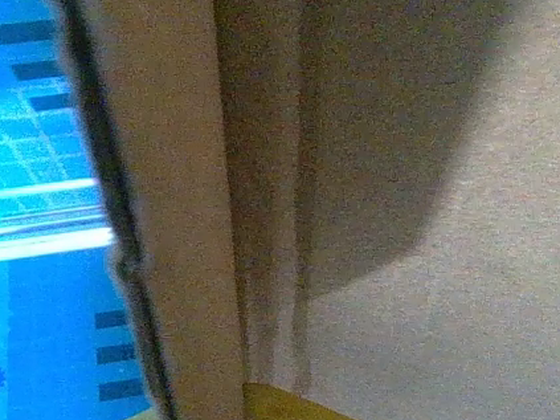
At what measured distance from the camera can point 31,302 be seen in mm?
623

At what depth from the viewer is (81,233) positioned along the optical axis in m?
0.643

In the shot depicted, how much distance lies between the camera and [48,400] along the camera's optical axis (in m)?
0.577

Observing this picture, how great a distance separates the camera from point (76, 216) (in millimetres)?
642

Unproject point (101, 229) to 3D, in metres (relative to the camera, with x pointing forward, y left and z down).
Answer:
(0.644, 0.228, 0.025)

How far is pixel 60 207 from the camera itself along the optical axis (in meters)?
0.635

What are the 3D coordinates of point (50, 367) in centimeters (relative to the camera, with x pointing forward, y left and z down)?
(59.3, 27.4, 18.9)

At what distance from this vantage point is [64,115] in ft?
1.591

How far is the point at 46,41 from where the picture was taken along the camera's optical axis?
0.399 m

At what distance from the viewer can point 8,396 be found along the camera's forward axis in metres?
0.574

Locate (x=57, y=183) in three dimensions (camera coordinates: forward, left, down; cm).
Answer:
(58.7, 26.1, -3.1)

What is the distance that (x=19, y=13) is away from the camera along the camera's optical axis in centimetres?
37.0
